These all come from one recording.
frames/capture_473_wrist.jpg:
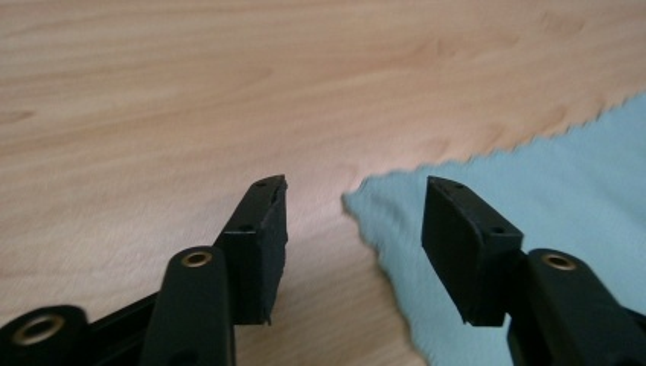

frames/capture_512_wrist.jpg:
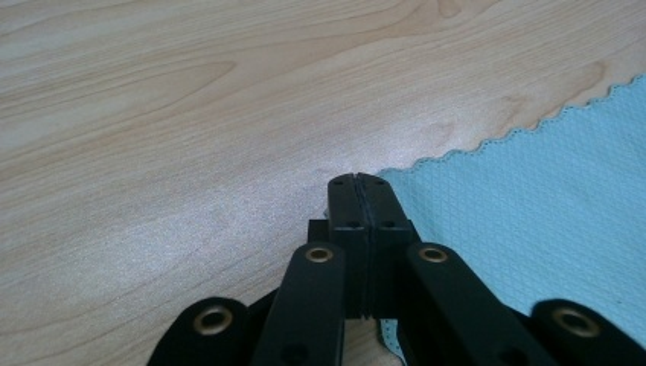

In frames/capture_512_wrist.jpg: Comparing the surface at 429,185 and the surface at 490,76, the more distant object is the surface at 490,76.
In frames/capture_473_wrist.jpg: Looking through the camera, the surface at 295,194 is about 13.2 centimeters away.
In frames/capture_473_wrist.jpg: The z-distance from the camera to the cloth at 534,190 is 15.3 centimeters.
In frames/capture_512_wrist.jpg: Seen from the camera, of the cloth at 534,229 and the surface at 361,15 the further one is the surface at 361,15.
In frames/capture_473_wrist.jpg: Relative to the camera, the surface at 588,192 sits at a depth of 15.8 centimeters.
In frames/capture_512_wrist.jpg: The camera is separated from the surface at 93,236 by 10.7 centimeters.
